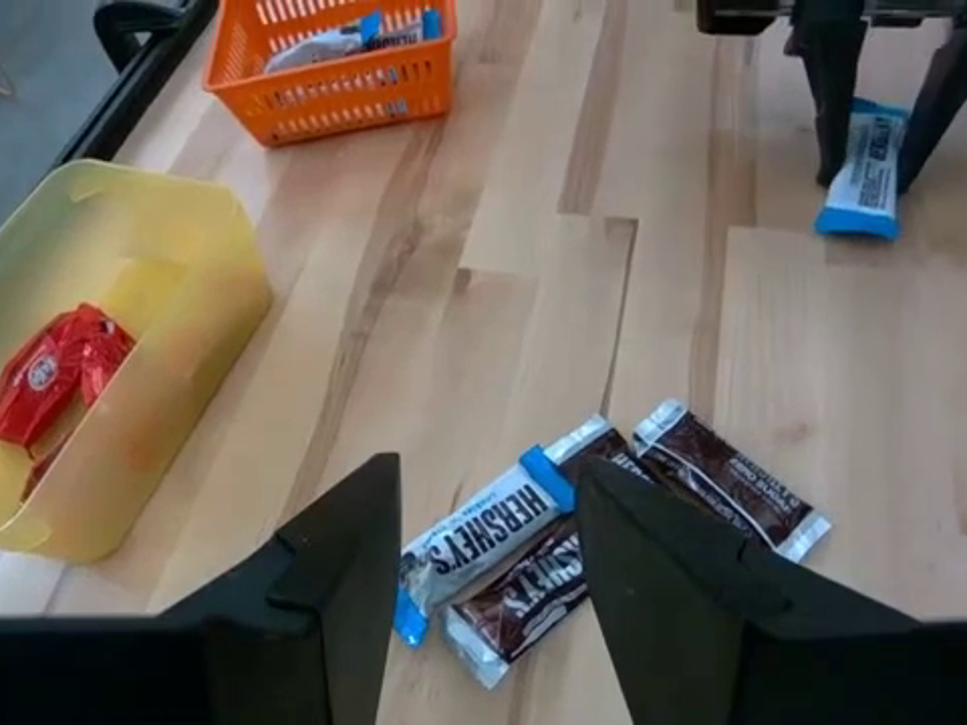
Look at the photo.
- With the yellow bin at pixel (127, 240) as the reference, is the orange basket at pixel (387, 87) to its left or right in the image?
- Right
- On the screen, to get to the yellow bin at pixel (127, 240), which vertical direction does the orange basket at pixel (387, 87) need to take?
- Down
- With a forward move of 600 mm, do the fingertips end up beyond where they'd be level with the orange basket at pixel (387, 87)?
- Yep
